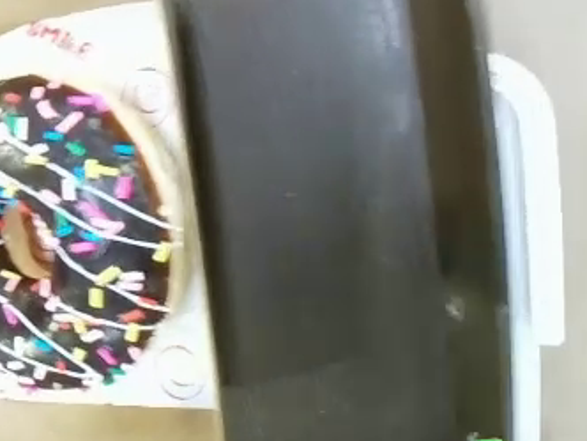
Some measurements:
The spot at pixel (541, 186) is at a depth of 351 millimeters.
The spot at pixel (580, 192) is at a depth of 373 millimeters.
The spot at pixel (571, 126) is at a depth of 365 millimeters.
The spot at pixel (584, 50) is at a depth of 353 millimeters.
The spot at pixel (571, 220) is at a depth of 378 millimeters.
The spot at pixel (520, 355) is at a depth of 388 millimeters.
